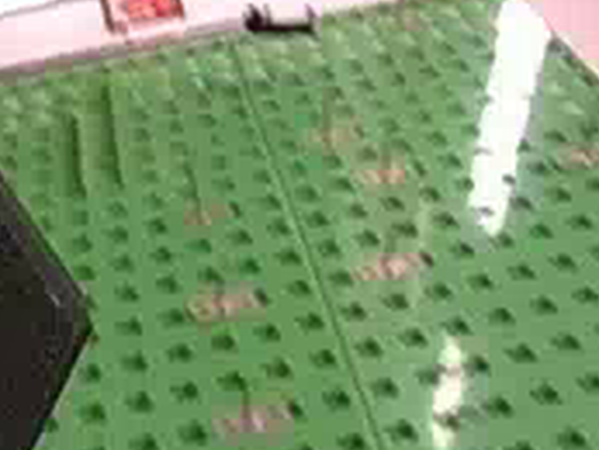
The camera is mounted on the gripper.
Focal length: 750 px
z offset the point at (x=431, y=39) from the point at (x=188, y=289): 12.9 inches
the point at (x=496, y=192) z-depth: 38.1 inches
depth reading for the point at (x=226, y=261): 35.8 inches
